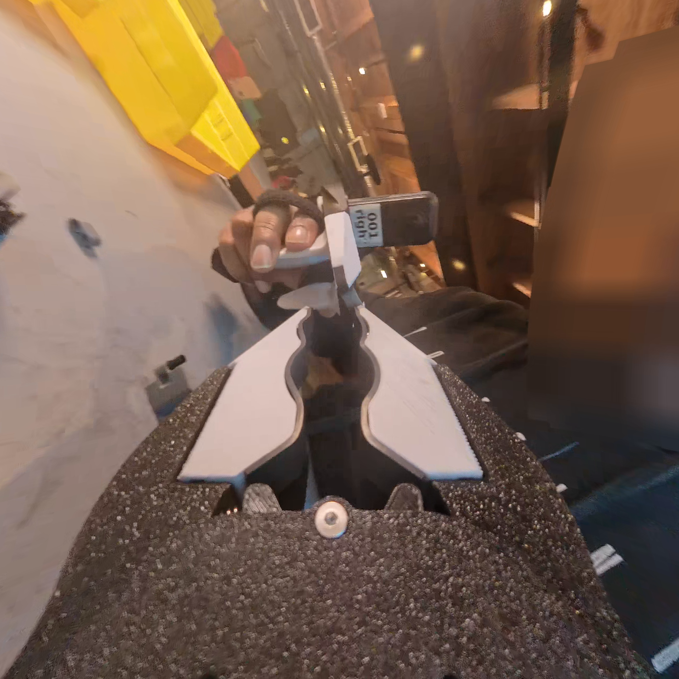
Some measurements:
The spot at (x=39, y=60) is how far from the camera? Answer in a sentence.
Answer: The range from the camera to the spot at (x=39, y=60) is 21.4 cm.
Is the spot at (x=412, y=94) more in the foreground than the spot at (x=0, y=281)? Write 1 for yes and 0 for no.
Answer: 0
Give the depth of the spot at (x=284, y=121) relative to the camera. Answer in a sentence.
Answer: The spot at (x=284, y=121) has a depth from the camera of 429.8 cm.
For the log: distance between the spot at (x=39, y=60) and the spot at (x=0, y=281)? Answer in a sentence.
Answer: The real-world distance between the spot at (x=39, y=60) and the spot at (x=0, y=281) is approximately 23.1 cm.
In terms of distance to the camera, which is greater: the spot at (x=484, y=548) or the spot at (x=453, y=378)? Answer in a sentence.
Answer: Comparing the spot at (x=484, y=548) with the spot at (x=453, y=378), the object at greater depth is the spot at (x=453, y=378).
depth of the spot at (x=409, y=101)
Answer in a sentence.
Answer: The photo places the spot at (x=409, y=101) at a depth of 357.3 cm.
